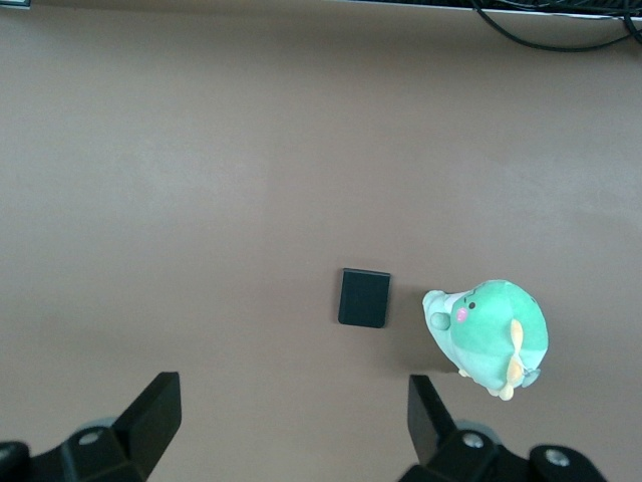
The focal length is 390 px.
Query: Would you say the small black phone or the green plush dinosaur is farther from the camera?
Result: I think the small black phone.
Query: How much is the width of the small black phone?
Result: It measures about 7.5 centimeters.
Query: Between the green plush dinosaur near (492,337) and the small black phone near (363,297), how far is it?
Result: approx 21.6 centimeters
